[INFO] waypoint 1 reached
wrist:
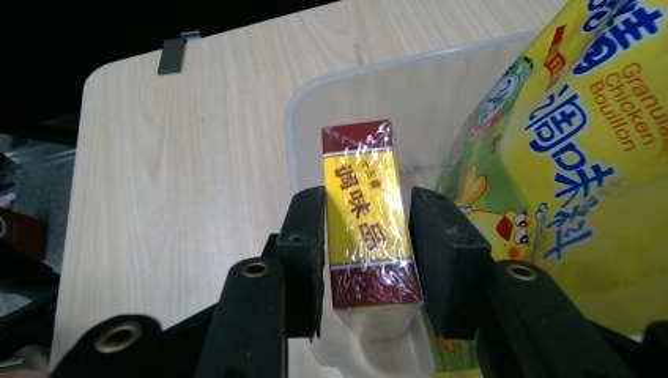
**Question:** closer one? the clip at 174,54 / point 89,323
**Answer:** point 89,323

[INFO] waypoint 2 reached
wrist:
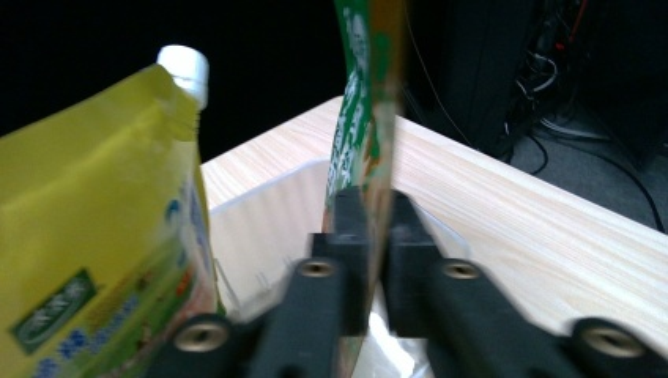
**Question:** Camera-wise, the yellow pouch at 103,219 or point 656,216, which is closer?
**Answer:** the yellow pouch at 103,219

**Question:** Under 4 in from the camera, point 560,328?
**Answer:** nope

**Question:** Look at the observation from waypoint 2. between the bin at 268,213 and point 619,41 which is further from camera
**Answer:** point 619,41

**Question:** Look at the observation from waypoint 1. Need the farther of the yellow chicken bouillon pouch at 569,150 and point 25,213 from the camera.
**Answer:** point 25,213

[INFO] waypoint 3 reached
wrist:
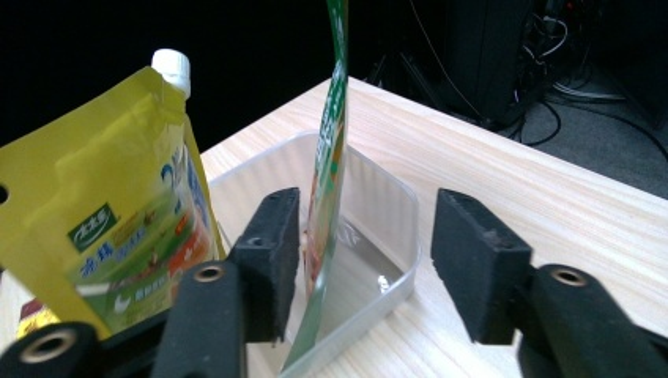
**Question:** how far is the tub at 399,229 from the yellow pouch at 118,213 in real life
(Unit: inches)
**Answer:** 7.5 in

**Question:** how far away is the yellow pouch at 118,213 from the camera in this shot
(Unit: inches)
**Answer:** 5.2 in

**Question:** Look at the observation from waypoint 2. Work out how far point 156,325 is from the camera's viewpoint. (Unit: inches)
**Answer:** 4.4 in

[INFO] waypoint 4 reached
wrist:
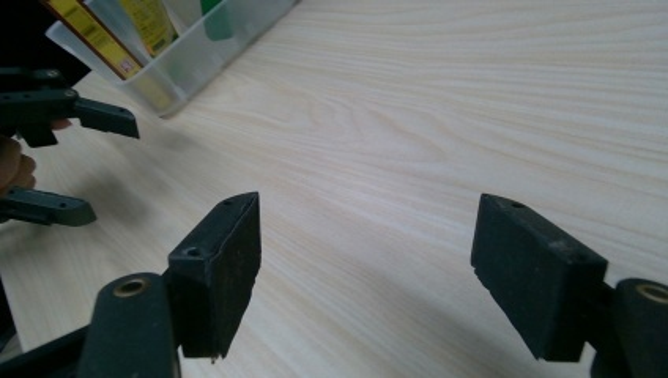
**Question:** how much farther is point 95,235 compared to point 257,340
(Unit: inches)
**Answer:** 4.2 in

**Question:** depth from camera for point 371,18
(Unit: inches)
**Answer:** 12.0 in

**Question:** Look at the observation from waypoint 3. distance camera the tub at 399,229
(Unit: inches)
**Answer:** 10.5 in

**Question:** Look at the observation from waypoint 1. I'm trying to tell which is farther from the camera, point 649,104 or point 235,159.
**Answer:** point 235,159

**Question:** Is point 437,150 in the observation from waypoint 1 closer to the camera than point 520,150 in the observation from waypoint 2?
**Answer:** yep

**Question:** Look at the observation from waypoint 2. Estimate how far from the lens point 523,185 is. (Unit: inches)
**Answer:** 13.5 in

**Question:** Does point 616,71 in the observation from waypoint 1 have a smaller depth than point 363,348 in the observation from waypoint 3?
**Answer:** yep

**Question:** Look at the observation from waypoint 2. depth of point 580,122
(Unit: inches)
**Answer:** 57.9 in

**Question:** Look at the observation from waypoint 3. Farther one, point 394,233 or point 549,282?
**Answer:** point 394,233

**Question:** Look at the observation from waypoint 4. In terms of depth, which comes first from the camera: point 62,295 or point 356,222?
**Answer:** point 356,222

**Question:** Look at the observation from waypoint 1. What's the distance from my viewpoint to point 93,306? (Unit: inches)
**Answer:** 8.9 in

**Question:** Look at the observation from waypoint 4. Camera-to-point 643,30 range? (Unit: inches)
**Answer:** 7.2 in

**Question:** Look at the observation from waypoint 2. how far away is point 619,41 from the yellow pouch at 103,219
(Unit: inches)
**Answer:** 63.0 in

